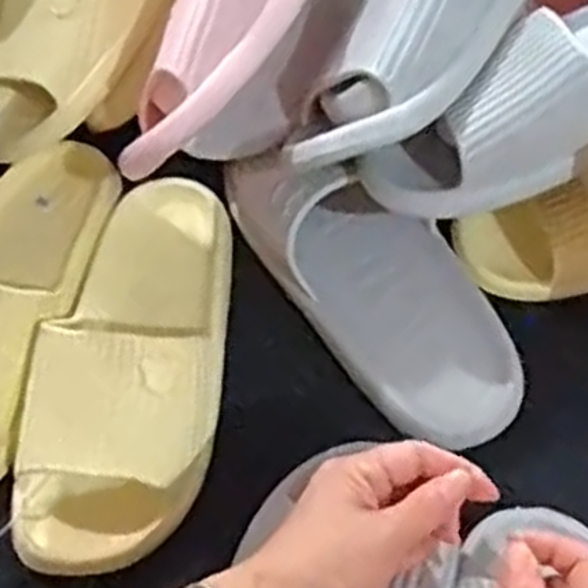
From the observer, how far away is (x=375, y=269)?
60.0 centimetres

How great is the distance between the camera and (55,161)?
0.647 m

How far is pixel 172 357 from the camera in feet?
1.758

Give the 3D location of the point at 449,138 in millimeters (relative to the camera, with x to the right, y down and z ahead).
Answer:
(84, -84, 522)

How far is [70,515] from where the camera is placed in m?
0.525

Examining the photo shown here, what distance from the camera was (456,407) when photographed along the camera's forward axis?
53.8cm

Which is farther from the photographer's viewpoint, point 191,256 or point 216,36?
point 191,256

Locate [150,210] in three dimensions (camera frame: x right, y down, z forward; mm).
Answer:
(-93, -54, 623)

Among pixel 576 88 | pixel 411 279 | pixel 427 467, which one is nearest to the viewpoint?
pixel 427 467

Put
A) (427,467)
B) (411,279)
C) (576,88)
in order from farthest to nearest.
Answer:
(411,279)
(576,88)
(427,467)

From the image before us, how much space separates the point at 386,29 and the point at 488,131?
0.265 feet

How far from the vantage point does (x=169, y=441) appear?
522mm

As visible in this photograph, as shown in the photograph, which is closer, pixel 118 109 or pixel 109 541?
pixel 109 541

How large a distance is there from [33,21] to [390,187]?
268 millimetres

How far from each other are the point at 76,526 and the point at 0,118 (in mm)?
297

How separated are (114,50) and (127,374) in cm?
22.3

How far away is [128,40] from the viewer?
2.043 ft

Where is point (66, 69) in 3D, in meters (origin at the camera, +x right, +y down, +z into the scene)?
(-0.145, -0.143, 0.614)

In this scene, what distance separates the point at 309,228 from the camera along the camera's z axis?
2.034 feet

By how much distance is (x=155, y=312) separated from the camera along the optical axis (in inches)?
22.71

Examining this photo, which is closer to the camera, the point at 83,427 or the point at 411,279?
the point at 83,427

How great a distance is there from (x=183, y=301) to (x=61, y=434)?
4.31 inches

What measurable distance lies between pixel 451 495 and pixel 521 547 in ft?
0.123
